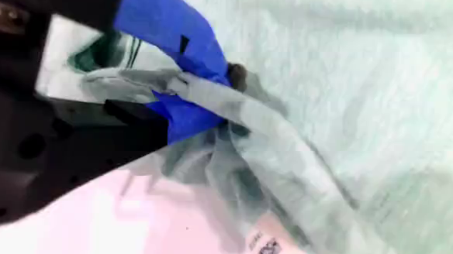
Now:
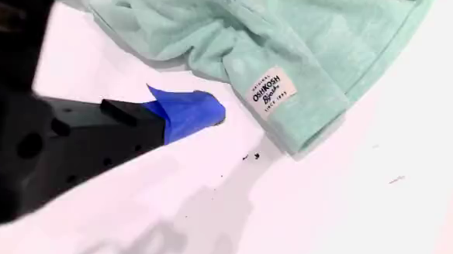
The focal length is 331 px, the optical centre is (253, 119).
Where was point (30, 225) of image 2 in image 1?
out of view
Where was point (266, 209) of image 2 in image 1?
out of view
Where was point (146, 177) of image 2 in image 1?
out of view
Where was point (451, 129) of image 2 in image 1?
out of view
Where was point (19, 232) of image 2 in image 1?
out of view
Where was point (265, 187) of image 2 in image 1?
out of view
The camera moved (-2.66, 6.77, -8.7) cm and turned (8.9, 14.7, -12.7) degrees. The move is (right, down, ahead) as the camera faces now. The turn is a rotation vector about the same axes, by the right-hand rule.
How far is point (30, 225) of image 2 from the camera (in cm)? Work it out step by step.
Match in image 1: out of view, so can't triangulate
Estimated depth ≈ 20.9 cm
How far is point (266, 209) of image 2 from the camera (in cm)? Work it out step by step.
Match in image 1: out of view, so can't triangulate
Estimated depth ≈ 16.9 cm
